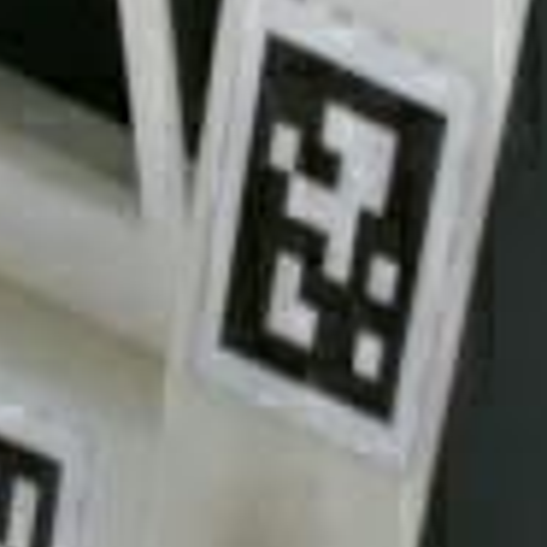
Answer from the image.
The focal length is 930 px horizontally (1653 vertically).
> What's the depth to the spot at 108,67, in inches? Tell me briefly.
The depth of the spot at 108,67 is 7.7 in.
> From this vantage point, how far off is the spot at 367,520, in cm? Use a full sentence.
The spot at 367,520 lies at roughly 10.6 cm from the camera.
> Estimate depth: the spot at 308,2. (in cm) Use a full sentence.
In this image, the depth of the spot at 308,2 is roughly 9.9 cm.
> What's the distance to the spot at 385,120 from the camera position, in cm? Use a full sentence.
In this image, the depth of the spot at 385,120 is roughly 10.0 cm.
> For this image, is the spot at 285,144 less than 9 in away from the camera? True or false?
True.
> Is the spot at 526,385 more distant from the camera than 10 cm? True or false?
True.
